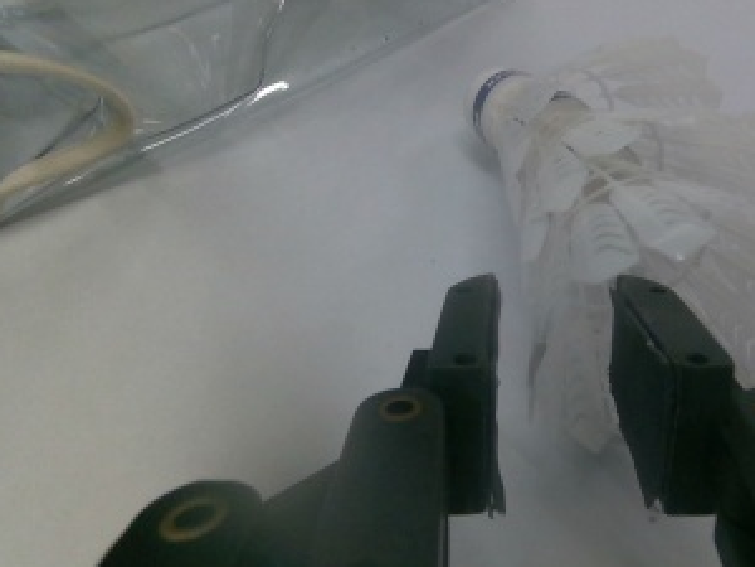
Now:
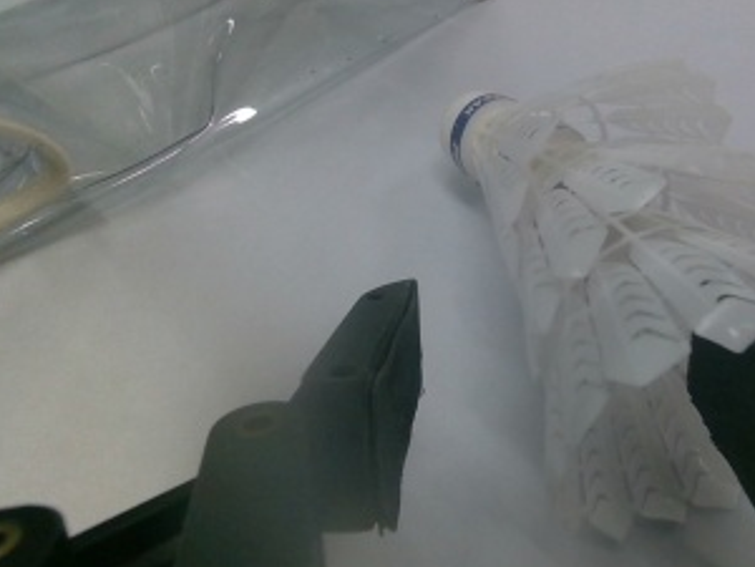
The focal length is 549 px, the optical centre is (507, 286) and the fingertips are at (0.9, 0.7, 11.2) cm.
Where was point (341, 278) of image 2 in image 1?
[369, 228]
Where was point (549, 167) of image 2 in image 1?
[554, 130]
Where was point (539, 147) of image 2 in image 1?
[543, 107]
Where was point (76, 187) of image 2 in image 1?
[137, 139]
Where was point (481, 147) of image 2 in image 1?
[499, 115]
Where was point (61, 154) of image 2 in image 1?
[129, 108]
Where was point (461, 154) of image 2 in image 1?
[482, 124]
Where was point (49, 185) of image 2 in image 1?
[115, 135]
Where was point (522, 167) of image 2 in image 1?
[528, 127]
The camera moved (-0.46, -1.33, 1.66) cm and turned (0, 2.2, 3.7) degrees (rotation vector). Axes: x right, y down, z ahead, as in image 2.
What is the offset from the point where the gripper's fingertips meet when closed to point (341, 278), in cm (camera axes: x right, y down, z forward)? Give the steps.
In image 1: (369, 228)
Lens distortion: small
With the camera's turn undone = (369, 228) rotated by (0, -2.2, -3.7) degrees = (343, 237)
Parallax in y = 237 - 278 = -41 px
Pixels from centre = 237 - 286 = -49 px
Depth = (focal length * move down - pixels from centre * move ahead) / parallax = (549 * (-1.33) - (-49) * 1.66) / (-41) = (-730.17 - (-81.34)) / (-41) = -648.83 / (-41) = 15.8 cm
Right of the camera = (x - centre x) * depth / focal length = (341 - 507) * 15.8 / 549 = -4.8 cm
Down from the camera = (y - centre y) * depth / focal length = (278 - 286) * 15.8 / 549 = -0.2 cm
Offset = (right, down, depth) - fingertips = (-4.8, -0.2, 15.8) - (0.9, 0.7, 11.2) = (-5.7, -0.9, 4.6) cm
Between the fingers? no
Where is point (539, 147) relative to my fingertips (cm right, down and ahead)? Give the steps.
In image 1: (543, 107)
Lens distortion: small
With the camera's turn undone = (543, 107) rotated by (0, -2.2, -3.7) degrees = (510, 106)
Parallax in y = 106 - 147 = -41 px
Pixels from centre = 106 - 286 = -180 px
Depth = (focal length * move down - pixels from centre * move ahead) / parallax = (549 * (-1.33) - (-180) * 1.66) / (-41) = (-730.17 - (-298.8)) / (-41) = -431.37 / (-41) = 10.5 cm
Right of the camera = (x - centre x) * depth / focal length = (539 - 507) * 10.5 / 549 = 0.6 cm
Down from the camera = (y - centre y) * depth / focal length = (147 - 286) * 10.5 / 549 = -2.7 cm
Offset = (right, down, depth) - fingertips = (0.6, -2.7, 10.5) - (0.9, 0.7, 11.2) = (-0.3, -3.4, -0.7) cm
Between the fingers? no
